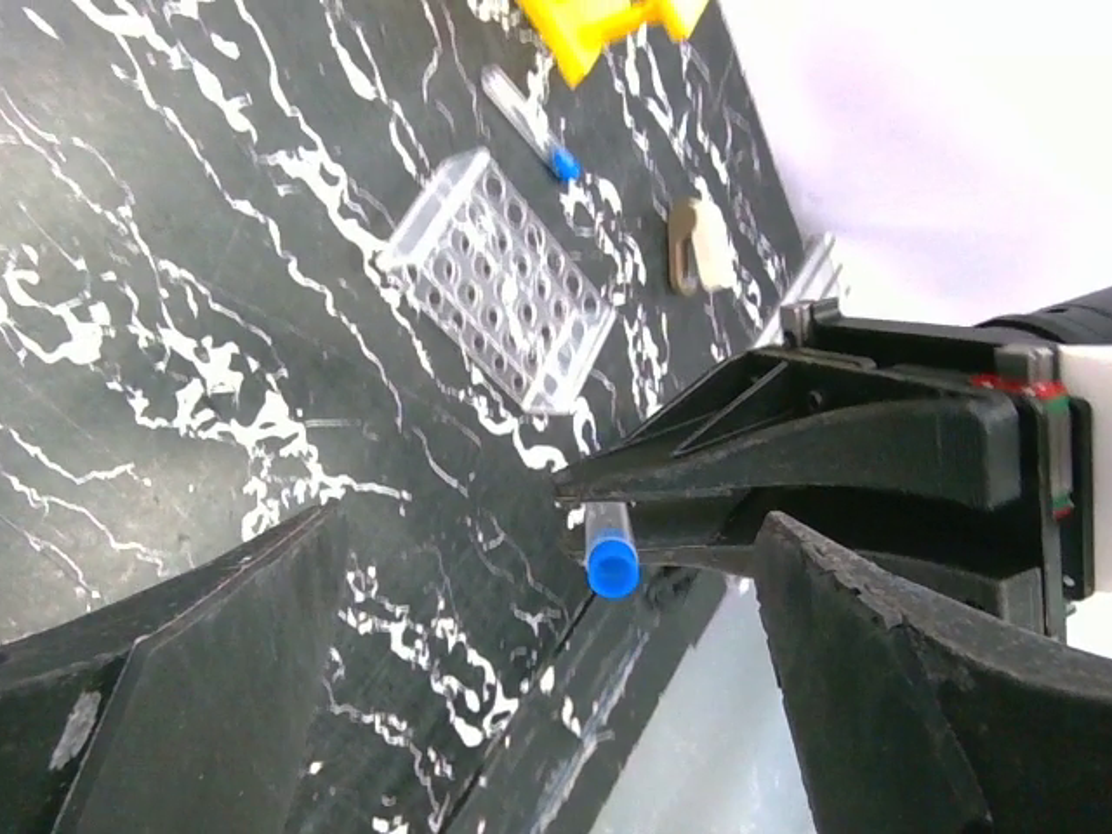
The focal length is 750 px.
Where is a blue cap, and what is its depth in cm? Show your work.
Position in the image: (614, 569)
Opposite edges: (612, 537), (612, 598)
Apparent size = 598 − 537 = 61 px
Real size ≈ 1.6 cm
Depth = focal length × real size ÷ apparent size = 750 × 1.6 ÷ 61 = 19.7 cm
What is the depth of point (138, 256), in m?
0.303
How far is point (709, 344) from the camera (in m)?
0.605
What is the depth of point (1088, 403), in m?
0.160
